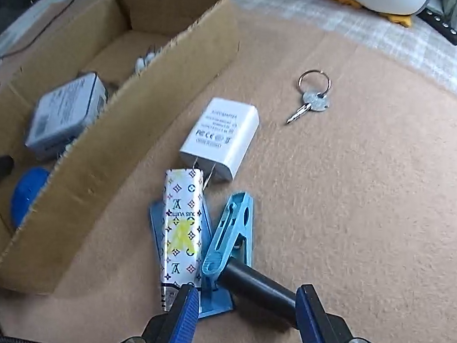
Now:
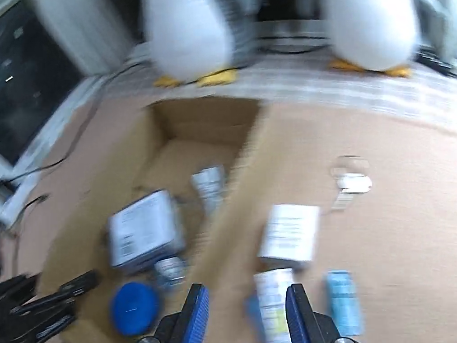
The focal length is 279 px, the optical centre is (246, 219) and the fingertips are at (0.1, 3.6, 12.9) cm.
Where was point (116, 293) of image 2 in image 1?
[21, 180]
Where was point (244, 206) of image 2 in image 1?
[174, 94]
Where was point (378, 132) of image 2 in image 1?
[359, 62]
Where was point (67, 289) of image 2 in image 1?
out of view
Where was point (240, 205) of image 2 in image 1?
[165, 87]
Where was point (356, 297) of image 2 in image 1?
[290, 230]
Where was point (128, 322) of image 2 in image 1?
[21, 210]
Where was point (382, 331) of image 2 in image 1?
[316, 282]
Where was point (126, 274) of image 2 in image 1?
[37, 161]
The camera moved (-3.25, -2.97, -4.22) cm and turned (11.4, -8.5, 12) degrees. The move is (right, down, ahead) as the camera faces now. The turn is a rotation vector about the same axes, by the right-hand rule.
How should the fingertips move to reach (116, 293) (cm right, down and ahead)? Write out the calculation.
Match in image 1: (21, 180)
Lens distortion: too large to triangulate
Estimated depth ≈ 24.0 cm
Right of the camera ≈ -12.4 cm
Down from the camera ≈ 7.0 cm
Offset = (right, down, depth) − fingertips = (-12.4, 7.0, 24.0) − (0.1, 3.6, 12.9) = (-12.5, 3.4, 11.1) cm
Between the fingers? no
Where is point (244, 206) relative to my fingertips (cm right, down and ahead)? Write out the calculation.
Match in image 1: (174, 94)
Lens distortion: too large to triangulate
Estimated depth ≈ 23.1 cm
Right of the camera = (x − centre x) × depth ÷ focal length = (244 − 246) × 23.1 ÷ 279 = -0.2 cm
Down from the camera = (y − centre y) × depth ÷ focal length = (206 − 219) × 23.1 ÷ 279 = -1.1 cm
Offset = (right, down, depth) − fingertips = (-0.2, -1.1, 23.1) − (0.1, 3.6, 12.9) = (-0.3, -4.7, 10.2) cm
Between the fingers? no
